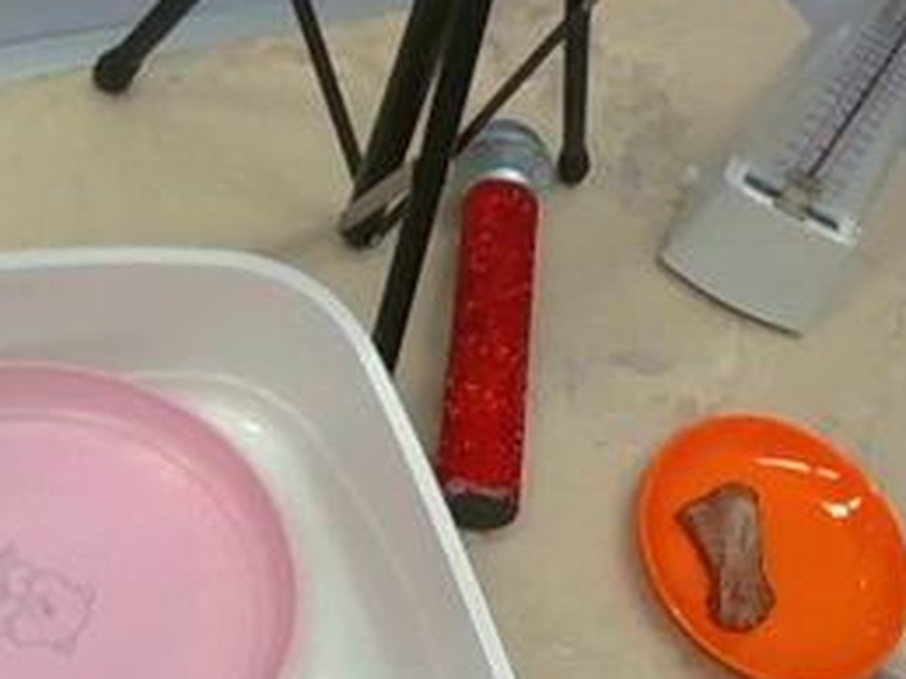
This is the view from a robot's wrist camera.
The orange plate at [837, 561] less wide than 100 mm? Answer in JSON. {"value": false}
How far from the orange plate at [837, 561] is the pink plate at [22, 561] (millimeters)? Answer in JSON. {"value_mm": 385}
Depth estimate for the pink plate at [22, 561], please. Answer in millimeters. Answer in JSON. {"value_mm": 546}
Estimate the camera's range to the orange plate at [837, 561]. Answer in millimeters. Answer in JSON. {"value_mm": 703}
